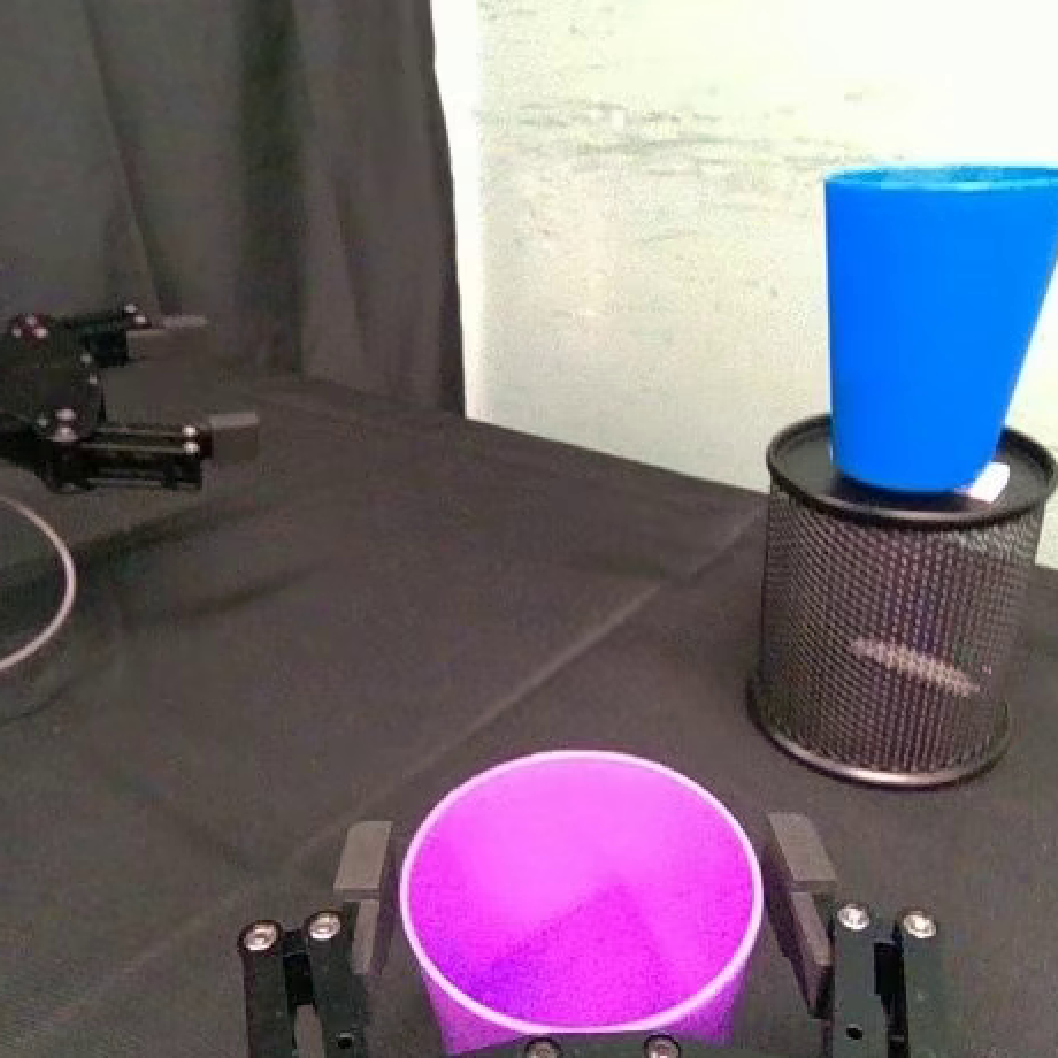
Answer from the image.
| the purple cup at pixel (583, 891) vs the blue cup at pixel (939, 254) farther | The blue cup |
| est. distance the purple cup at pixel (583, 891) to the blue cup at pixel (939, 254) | 17 cm |
